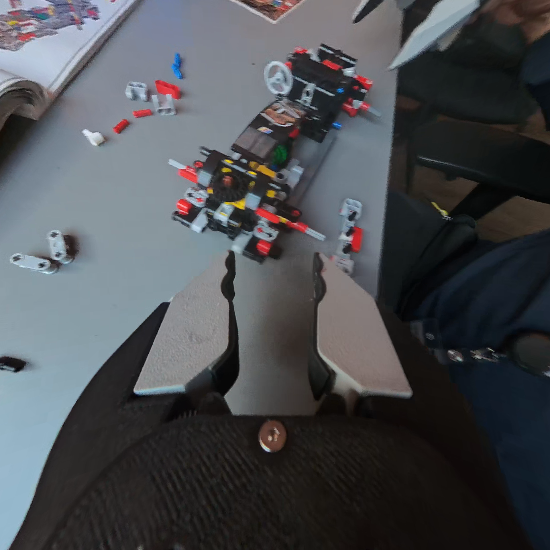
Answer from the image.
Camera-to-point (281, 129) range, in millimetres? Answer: about 171 millimetres
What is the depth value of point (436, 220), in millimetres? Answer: about 333 millimetres
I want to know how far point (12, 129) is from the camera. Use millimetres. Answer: about 189 millimetres
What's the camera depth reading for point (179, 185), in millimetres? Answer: about 194 millimetres
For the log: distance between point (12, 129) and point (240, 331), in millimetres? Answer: about 249 millimetres
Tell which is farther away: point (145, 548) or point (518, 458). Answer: point (518, 458)
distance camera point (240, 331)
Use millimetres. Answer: about 161 millimetres
